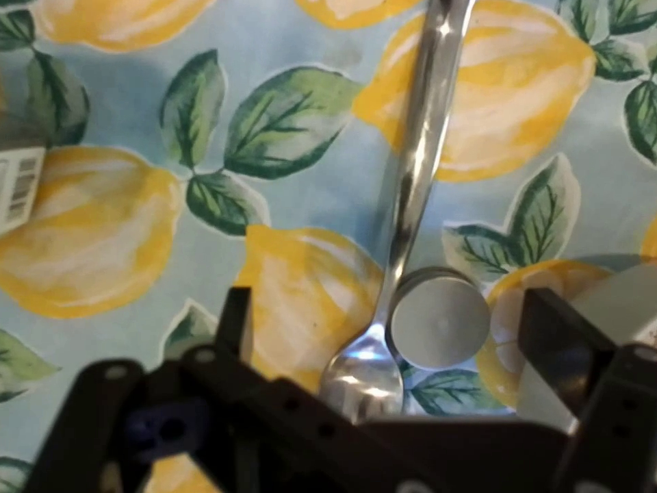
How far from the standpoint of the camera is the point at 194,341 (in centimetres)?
20.8

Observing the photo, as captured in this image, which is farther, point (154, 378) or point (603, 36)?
point (603, 36)

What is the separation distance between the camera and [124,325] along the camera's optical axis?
0.202 metres

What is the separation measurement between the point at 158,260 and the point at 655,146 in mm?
207

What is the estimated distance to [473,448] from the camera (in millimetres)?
90

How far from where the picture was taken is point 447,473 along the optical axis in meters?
0.084

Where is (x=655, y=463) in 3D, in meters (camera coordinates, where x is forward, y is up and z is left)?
(0.079, -0.033, -0.049)

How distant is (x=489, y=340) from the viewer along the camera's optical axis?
22.7 centimetres

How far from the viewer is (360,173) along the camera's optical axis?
0.201m

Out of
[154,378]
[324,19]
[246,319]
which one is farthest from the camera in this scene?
[324,19]

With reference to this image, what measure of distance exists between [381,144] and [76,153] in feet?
0.384

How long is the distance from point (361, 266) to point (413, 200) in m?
0.034

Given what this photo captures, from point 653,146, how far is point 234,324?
188 millimetres

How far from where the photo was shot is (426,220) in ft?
0.687

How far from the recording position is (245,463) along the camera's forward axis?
9.6 cm

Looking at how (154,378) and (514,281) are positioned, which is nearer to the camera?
(154,378)

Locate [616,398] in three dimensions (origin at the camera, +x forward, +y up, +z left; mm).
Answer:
(96, -28, -53)

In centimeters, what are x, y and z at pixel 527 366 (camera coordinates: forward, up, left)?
(20.6, -4.8, -7.9)

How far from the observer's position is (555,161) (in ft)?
0.691

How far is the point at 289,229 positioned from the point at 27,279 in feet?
0.346

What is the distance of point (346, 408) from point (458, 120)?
12.6 cm

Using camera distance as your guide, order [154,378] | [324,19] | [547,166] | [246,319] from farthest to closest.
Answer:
[547,166]
[324,19]
[246,319]
[154,378]

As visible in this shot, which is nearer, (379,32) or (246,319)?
(246,319)
